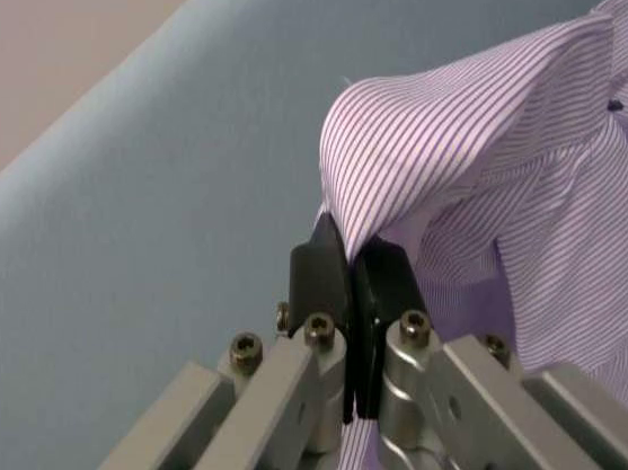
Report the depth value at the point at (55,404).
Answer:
0.488 m.
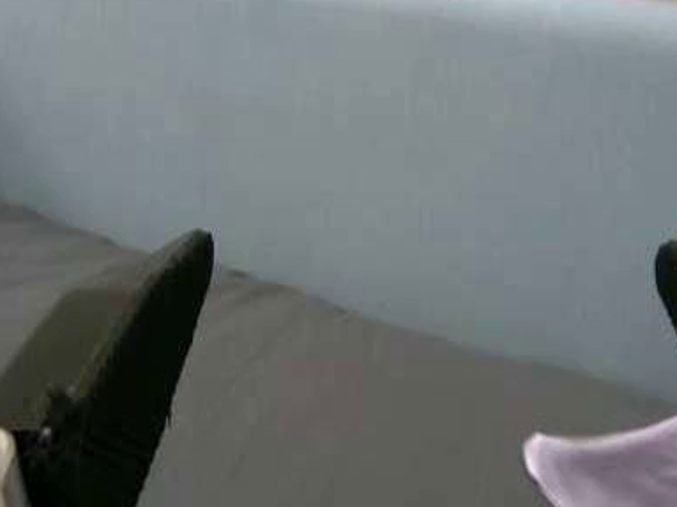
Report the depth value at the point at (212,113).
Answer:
0.870 m.
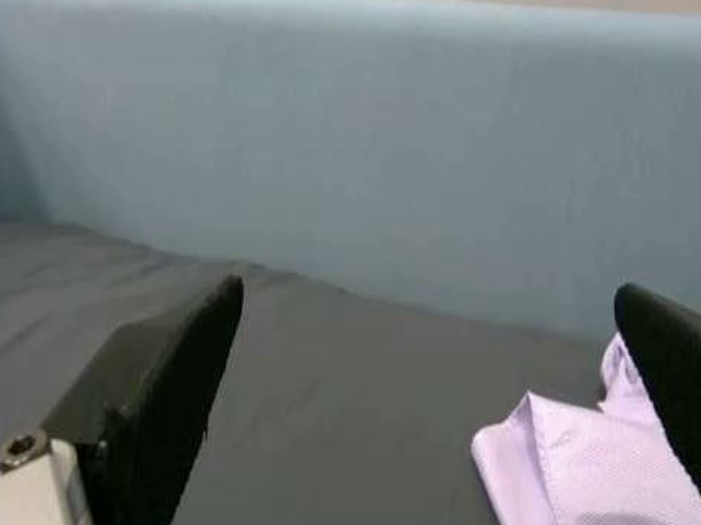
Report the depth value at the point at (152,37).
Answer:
0.866 m.
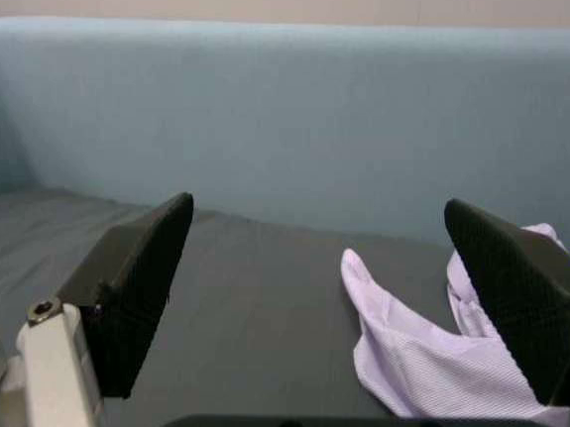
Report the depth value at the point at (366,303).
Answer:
0.451 m.
